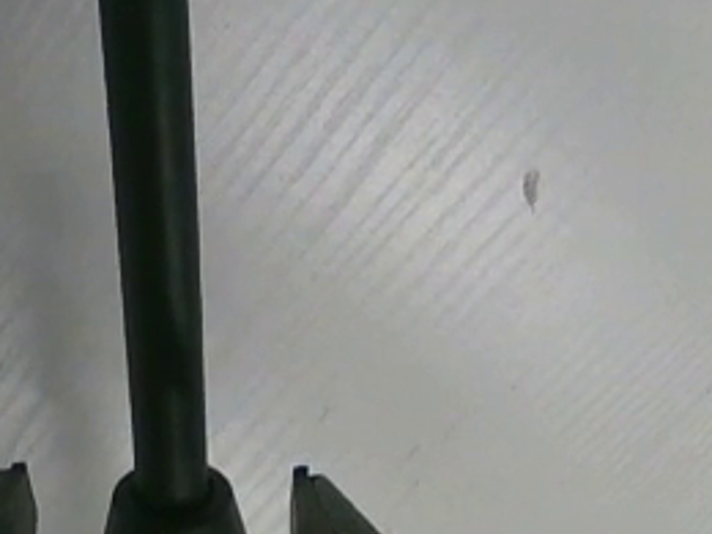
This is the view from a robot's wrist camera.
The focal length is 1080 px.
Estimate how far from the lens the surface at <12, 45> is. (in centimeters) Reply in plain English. 17.5 centimeters or so.
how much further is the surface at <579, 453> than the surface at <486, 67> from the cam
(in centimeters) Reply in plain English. 5.4 centimeters farther.
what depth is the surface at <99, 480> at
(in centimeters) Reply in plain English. Its depth is about 21.7 centimeters.
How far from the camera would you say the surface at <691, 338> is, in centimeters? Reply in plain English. The surface at <691, 338> sits about 26.3 centimeters away.
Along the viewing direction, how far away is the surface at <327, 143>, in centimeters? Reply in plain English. The camera is 20.6 centimeters from the surface at <327, 143>.
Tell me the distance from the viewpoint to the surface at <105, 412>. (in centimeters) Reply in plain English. It's about 21.1 centimeters away.
